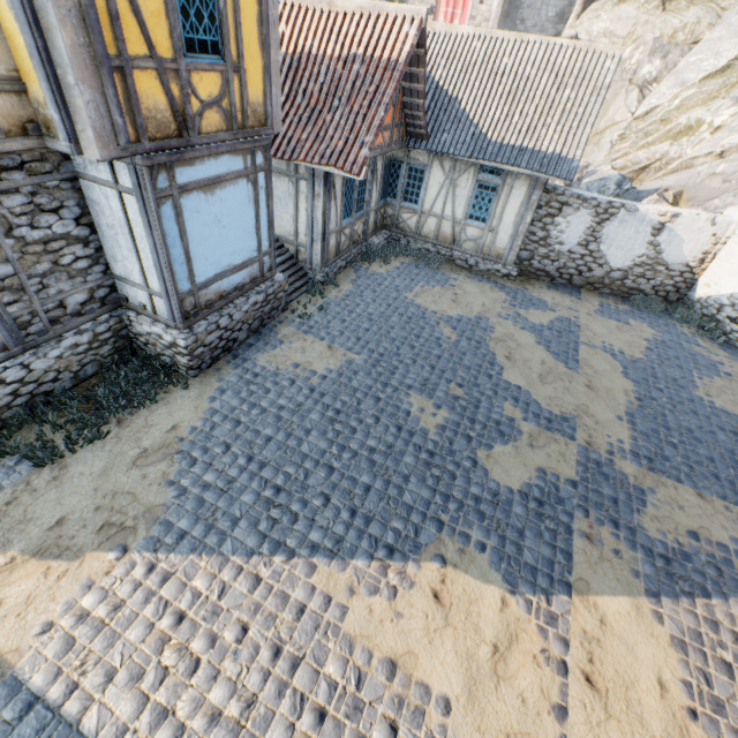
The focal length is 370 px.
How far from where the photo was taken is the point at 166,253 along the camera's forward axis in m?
6.19

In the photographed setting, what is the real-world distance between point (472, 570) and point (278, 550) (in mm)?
2828

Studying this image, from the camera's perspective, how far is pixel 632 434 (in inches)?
314

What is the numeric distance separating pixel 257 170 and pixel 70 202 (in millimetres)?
3233

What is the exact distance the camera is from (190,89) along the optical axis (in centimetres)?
566

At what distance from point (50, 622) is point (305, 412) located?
14.5 ft

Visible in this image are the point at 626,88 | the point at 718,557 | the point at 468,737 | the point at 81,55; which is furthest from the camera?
the point at 626,88

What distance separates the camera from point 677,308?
1275 cm

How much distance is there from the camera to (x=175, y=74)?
537 centimetres

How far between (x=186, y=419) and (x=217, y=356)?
169 centimetres

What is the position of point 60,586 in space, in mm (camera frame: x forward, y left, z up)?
(4633, 3873, -2729)

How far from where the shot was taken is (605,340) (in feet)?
35.4

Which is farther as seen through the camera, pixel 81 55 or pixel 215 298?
pixel 215 298

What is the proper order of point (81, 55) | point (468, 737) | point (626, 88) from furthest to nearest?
point (626, 88) → point (81, 55) → point (468, 737)

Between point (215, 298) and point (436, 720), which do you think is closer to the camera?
point (436, 720)

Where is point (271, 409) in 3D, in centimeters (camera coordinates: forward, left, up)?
(724, 191, -80)

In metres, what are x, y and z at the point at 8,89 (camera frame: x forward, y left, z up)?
(4.48, 4.37, 3.39)

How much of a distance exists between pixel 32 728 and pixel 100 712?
597mm

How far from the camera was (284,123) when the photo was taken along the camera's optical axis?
916 cm

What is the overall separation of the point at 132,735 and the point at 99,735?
31 centimetres

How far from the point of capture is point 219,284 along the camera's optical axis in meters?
7.66

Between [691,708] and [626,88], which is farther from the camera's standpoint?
[626,88]

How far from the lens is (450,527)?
5.86m
